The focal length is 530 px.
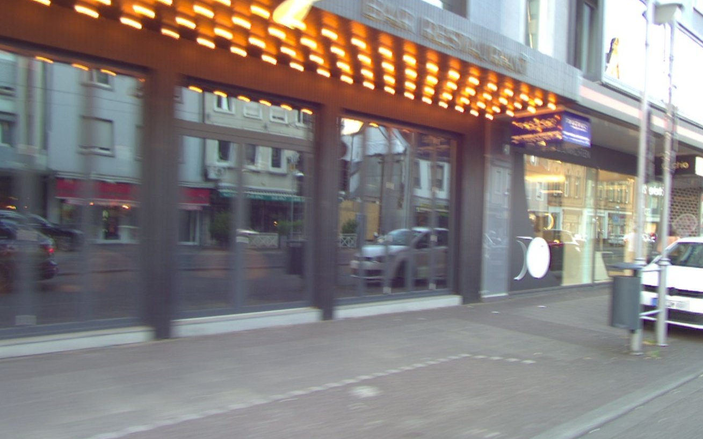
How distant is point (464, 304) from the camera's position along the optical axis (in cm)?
949

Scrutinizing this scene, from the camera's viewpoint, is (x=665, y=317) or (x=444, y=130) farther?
(x=444, y=130)

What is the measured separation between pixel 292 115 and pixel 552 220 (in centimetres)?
1779

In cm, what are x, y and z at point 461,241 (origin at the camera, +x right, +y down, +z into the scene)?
(201, 40, 979)

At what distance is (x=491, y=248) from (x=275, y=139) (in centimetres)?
503

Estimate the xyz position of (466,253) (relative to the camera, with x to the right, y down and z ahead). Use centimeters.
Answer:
(212, 60, 980)

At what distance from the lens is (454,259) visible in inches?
387

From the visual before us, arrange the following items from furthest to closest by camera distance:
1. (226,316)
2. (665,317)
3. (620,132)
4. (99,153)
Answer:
(620,132) > (665,317) > (226,316) > (99,153)

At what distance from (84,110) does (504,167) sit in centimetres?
754

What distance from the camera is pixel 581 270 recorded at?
13.4 metres

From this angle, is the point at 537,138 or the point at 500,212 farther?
the point at 500,212

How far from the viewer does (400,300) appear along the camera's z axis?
8705 millimetres

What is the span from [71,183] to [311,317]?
347 cm

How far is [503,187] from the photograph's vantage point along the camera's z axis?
10481mm

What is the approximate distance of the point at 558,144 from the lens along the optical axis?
398 inches

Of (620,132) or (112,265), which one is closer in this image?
(112,265)

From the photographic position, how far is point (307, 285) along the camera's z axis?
301 inches

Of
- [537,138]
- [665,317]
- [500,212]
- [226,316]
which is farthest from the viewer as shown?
[500,212]

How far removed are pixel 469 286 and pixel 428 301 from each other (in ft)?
3.73

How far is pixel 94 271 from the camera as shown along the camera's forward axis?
234 inches

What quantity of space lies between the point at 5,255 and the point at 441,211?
27.6ft

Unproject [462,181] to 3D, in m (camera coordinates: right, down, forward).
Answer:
(2.02, -0.66, 9.79)

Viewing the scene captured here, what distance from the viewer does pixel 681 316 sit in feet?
25.0
